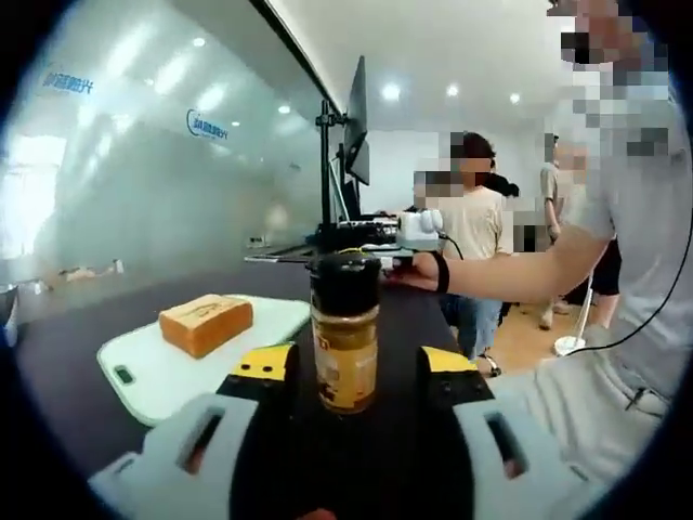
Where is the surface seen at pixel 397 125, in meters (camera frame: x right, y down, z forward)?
(0.602, -1.711, 2.709)

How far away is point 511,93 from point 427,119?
1.20m

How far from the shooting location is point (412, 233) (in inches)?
14.98

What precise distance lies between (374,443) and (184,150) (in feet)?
2.89

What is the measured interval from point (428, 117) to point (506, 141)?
1.19 meters

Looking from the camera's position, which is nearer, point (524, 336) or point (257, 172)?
point (257, 172)

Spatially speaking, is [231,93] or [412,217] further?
[231,93]

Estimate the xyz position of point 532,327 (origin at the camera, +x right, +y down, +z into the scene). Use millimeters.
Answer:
(1573, 664, 1473)

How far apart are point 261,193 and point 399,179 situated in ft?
7.62

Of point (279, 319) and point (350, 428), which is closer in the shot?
point (350, 428)

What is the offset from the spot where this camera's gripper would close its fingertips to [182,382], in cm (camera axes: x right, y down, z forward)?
(-14.7, 6.4, 0.9)

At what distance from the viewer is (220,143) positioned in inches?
29.14

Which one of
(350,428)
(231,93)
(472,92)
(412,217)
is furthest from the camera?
(472,92)

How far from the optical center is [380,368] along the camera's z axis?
0.596ft

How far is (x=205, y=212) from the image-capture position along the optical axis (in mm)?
714

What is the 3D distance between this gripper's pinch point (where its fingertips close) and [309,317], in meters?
0.20

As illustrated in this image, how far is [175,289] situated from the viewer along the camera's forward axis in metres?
0.43

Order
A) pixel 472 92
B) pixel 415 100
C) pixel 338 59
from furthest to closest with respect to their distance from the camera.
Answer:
pixel 415 100
pixel 472 92
pixel 338 59

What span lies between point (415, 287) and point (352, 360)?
339 mm

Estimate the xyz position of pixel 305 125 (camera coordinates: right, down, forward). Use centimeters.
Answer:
(-36.5, -98.0, 154.9)

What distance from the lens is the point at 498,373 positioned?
1.03m

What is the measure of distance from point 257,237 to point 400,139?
2.60 m

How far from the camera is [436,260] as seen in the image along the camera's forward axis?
15.40 inches

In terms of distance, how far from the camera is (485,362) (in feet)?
3.90

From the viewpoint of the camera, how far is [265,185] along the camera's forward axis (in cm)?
111.6

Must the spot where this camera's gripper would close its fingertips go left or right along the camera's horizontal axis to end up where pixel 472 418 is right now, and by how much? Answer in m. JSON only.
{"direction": "right", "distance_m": 0.041}

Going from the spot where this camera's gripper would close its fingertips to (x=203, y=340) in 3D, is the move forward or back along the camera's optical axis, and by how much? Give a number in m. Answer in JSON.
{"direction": "forward", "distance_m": 0.063}
